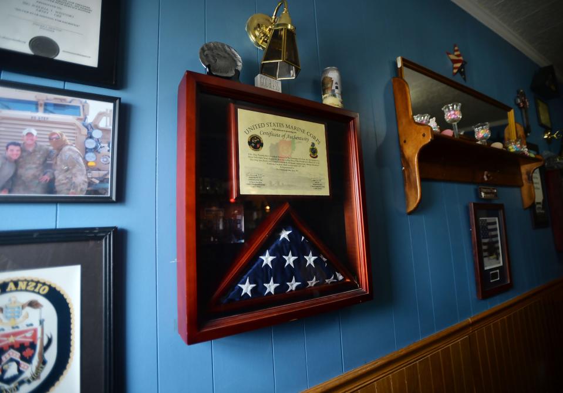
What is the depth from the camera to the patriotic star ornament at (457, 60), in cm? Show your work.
Edge pixels: (454, 44), (465, 81)
Actual size across the view ≈ 25.0 cm
Size in the image = sqrt((465 - 454)^2 + (81 - 44)^2) = 39 px
Focal length ≈ 280 px
Distance from the camera = focal length * actual size / size in the image = 280 * 25.0 / 39 = 179.5 cm
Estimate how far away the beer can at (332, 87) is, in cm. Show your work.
Edge pixels: (329, 66), (332, 106)
Actual size across the view ≈ 14.9 cm
Size in the image = sqrt((332 - 329)^2 + (106 - 66)^2) = 40 px
Distance from the camera = focal length * actual size / size in the image = 280 * 14.9 / 40 = 104.3 cm
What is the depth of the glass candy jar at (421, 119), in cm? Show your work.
Edge pixels: (413, 117), (430, 118)
Actual size across the view ≈ 8.6 cm
Size in the image = sqrt((430 - 413)^2 + (118 - 117)^2) = 17 px
Distance from the camera = focal length * actual size / size in the image = 280 * 8.6 / 17 = 141.6 cm
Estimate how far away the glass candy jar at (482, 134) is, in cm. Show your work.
Edge pixels: (482, 123), (482, 144)
Actual size across the view ≈ 12.5 cm
Size in the image = 144 - 123 = 21 px
Distance from the camera = focal length * actual size / size in the image = 280 * 12.5 / 21 = 166.7 cm
